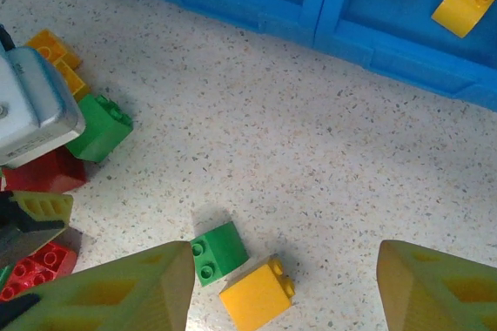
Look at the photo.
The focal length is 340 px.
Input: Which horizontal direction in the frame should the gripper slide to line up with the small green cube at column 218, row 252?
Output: left
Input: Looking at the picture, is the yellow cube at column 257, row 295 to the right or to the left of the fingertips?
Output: left
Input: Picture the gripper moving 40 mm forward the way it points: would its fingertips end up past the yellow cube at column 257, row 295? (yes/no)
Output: no
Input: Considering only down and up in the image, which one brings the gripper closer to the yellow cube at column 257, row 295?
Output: down
